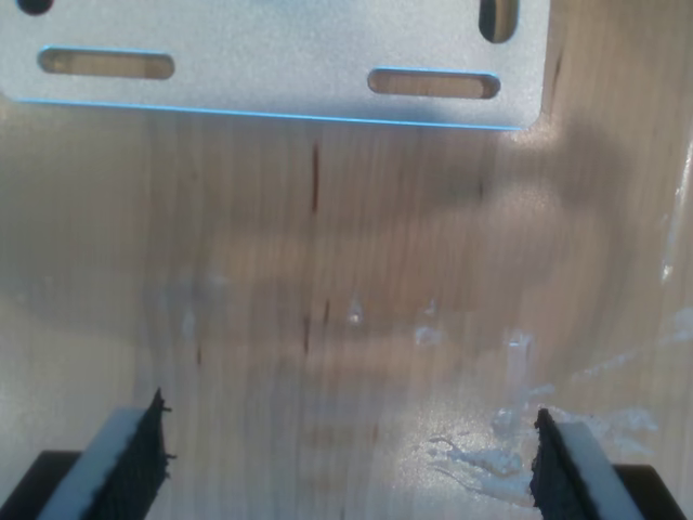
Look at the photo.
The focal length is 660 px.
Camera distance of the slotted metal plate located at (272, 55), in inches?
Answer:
6.1 in.
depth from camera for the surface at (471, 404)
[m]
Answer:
0.178 m.
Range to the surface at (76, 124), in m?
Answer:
0.159 m.
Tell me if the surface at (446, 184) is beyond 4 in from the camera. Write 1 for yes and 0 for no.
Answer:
1
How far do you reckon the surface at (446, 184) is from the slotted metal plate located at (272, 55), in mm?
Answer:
53 mm.
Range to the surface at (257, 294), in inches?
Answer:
6.7 in.
